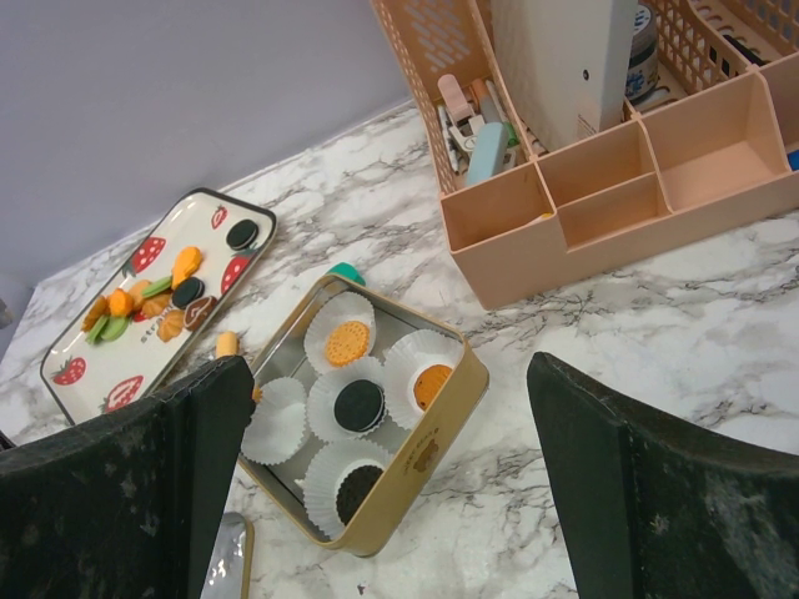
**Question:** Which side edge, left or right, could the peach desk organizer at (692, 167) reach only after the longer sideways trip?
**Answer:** left

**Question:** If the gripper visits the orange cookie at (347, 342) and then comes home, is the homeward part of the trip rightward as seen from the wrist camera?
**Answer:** yes

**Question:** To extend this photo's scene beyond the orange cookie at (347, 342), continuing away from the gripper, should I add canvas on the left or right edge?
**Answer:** left

